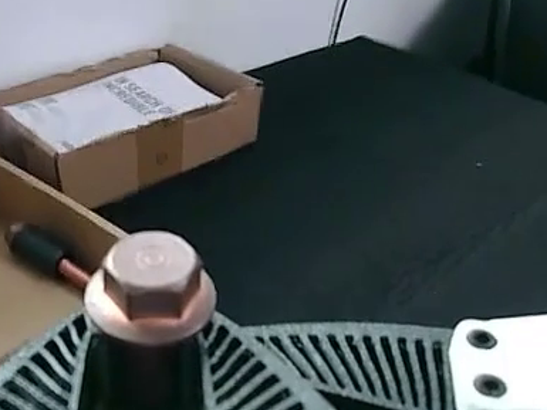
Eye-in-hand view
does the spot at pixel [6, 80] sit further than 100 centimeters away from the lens no
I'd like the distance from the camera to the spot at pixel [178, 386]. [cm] about 10.7 centimeters
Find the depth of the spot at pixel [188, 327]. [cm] about 10.5 centimeters
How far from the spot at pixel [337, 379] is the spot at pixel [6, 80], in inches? about 20.6 inches
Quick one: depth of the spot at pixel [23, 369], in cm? about 9.7 centimeters
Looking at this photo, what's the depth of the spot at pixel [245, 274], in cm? about 44.1 centimeters
